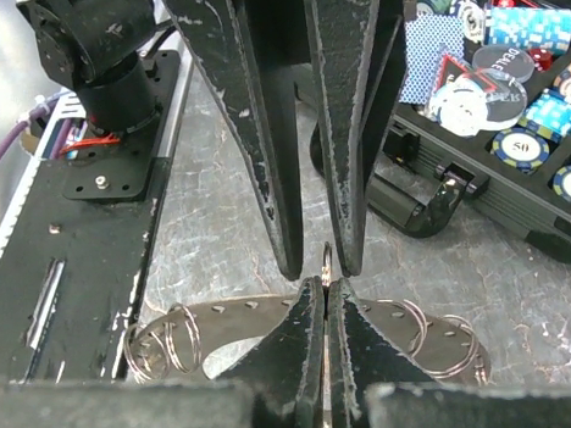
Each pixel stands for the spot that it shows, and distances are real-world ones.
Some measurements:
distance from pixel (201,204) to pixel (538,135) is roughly 271 mm
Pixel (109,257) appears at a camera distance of 424 mm.
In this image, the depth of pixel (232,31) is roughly 131 mm.
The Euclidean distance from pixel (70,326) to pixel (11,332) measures 41 mm.
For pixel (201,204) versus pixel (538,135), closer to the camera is pixel (538,135).
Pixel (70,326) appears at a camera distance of 390 mm.
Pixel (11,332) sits 391 mm from the camera.
